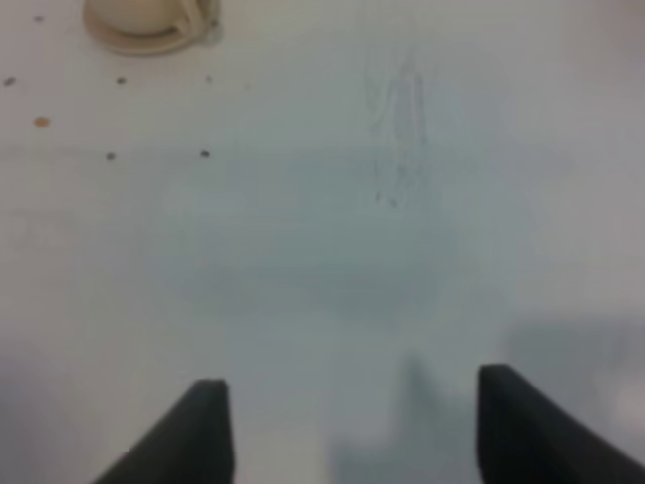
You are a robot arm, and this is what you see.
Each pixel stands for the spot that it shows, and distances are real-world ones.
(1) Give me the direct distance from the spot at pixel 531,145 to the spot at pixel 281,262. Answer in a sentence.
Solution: The spot at pixel 281,262 lies at a distance from the spot at pixel 531,145 of about 20 centimeters.
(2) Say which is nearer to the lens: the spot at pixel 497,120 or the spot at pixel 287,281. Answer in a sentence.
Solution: Of the spot at pixel 497,120 and the spot at pixel 287,281, the camera is closer to the spot at pixel 287,281.
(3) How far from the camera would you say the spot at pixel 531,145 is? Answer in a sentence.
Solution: The spot at pixel 531,145 has a depth from the camera of 45 centimeters.
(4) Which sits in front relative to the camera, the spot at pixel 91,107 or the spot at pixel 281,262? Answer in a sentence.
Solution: Between the spot at pixel 91,107 and the spot at pixel 281,262, the lens is nearest to the spot at pixel 281,262.
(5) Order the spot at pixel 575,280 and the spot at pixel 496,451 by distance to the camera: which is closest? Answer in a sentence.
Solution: In the depth comparison of the spot at pixel 575,280 and the spot at pixel 496,451, the closer one is the spot at pixel 496,451.
